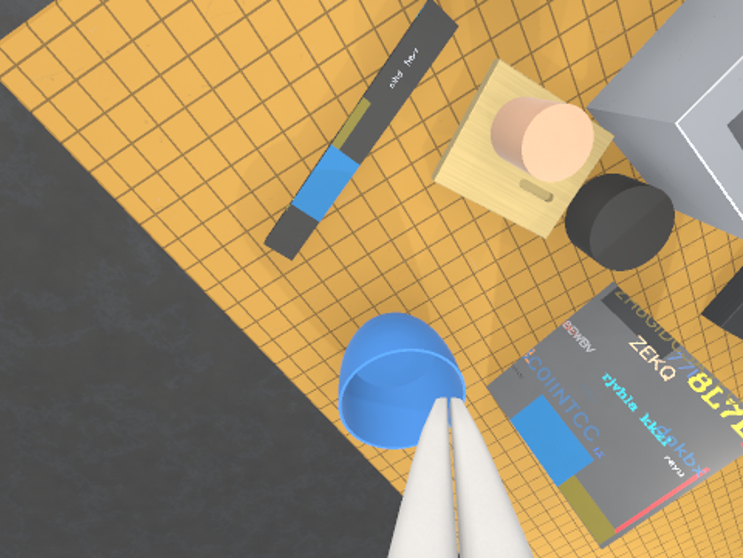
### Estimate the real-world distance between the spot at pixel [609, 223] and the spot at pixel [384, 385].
Approximately 16.1 centimetres

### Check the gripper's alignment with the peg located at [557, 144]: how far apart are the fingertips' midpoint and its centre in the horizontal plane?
Approximately 8.8 centimetres

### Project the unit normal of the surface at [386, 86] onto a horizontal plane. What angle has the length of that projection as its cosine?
Approximately 90 degrees

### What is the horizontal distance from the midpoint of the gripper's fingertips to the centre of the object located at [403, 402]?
Approximately 6.7 centimetres

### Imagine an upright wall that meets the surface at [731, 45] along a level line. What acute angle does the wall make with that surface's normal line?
Approximately 90 degrees

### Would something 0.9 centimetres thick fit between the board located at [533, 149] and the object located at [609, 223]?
Nope

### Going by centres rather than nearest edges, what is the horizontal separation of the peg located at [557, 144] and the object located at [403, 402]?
Approximately 14.4 centimetres

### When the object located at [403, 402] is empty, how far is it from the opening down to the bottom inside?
Approximately 4.3 centimetres

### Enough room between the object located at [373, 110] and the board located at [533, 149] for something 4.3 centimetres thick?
Nope

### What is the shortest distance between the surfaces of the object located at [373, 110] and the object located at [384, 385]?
Approximately 5.4 centimetres

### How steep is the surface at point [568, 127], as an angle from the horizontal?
Approximately 0 degrees

